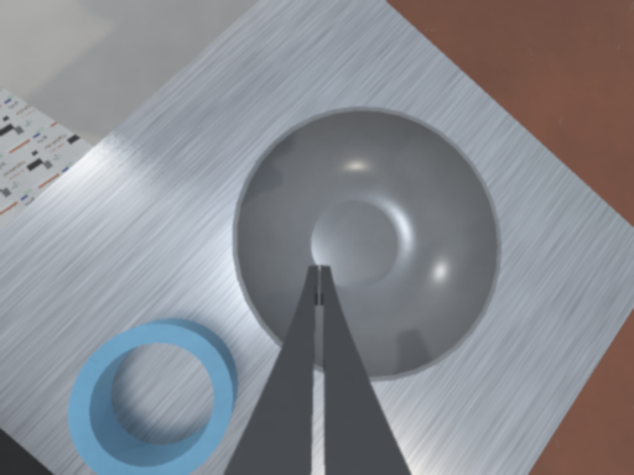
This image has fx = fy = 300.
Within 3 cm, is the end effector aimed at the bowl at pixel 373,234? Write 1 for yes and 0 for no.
0

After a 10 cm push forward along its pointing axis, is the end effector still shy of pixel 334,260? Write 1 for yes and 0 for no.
0

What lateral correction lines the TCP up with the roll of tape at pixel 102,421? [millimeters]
left: 143 mm

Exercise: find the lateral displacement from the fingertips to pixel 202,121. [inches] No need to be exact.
left: 4 in

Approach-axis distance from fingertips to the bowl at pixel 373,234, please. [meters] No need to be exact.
0.08 m

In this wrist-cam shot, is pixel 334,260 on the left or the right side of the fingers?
right

